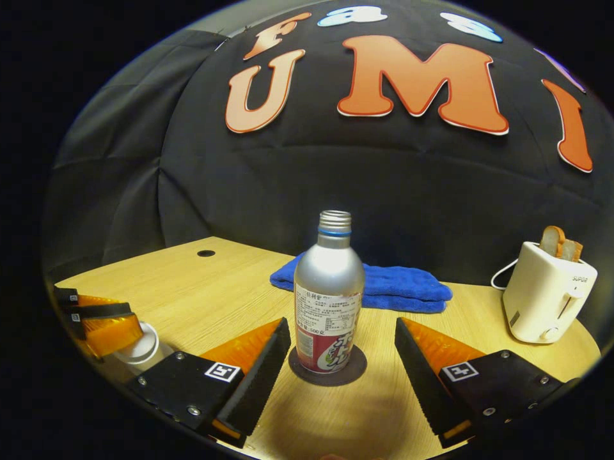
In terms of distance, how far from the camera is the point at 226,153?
0.484 meters

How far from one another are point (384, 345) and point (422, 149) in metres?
0.355

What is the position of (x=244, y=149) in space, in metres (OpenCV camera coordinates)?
(-0.162, -0.226, 0.461)

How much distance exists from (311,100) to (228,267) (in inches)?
17.05

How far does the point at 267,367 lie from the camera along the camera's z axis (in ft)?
0.289

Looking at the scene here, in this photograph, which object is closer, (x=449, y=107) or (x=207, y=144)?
(x=449, y=107)

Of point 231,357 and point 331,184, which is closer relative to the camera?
point 231,357

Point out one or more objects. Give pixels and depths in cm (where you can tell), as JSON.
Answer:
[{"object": "teacup", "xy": [143, 348]}, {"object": "silver water bottle", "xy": [329, 288]}, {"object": "white toaster", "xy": [543, 293]}, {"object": "dark round coaster", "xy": [351, 374], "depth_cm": 15.4}, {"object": "folded blue towel", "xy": [378, 283], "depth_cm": 30.6}]

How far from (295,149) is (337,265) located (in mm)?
354

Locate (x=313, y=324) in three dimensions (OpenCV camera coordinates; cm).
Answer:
(0.2, 7.8, 13.6)

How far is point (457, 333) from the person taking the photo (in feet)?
0.643

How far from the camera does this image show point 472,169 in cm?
26.0

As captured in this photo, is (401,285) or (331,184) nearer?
(401,285)

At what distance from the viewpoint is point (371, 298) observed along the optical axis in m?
0.293

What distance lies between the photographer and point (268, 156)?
440 mm

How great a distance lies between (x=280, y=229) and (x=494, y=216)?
18.64 inches

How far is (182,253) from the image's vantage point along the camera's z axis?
473 mm

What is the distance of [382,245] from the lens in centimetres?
39.1
